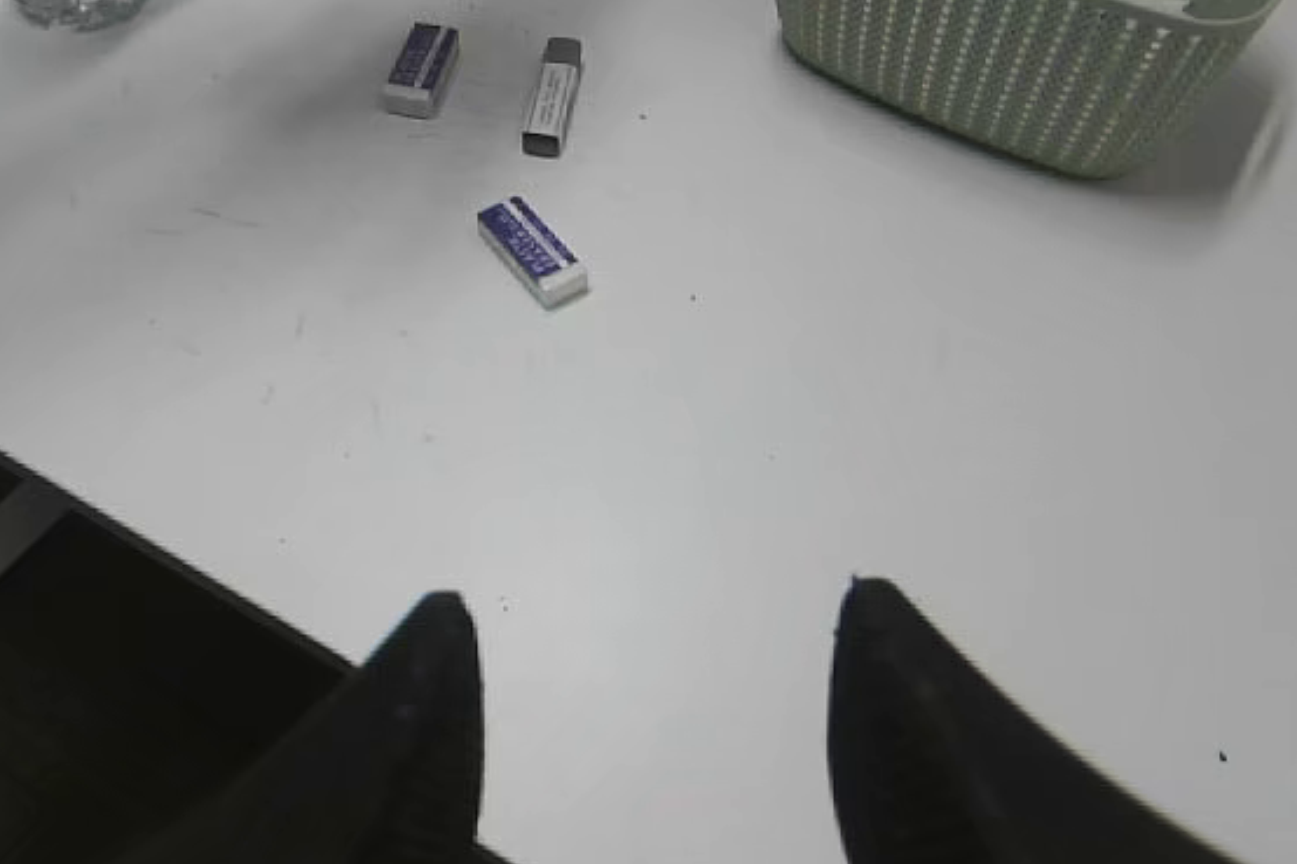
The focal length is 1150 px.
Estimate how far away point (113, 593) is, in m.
1.177
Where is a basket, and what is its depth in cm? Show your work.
Location: (1045, 59)
Edge pixels: (787, 49), (1241, 49)
Span in the image = 1241 - 787 = 454 px
True span ≈ 18.1 cm
Distance = focal length · true span / span in the image = 1150 · 18.1 / 454 = 45.8 cm
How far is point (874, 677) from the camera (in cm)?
10.2
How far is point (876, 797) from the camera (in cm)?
10.4
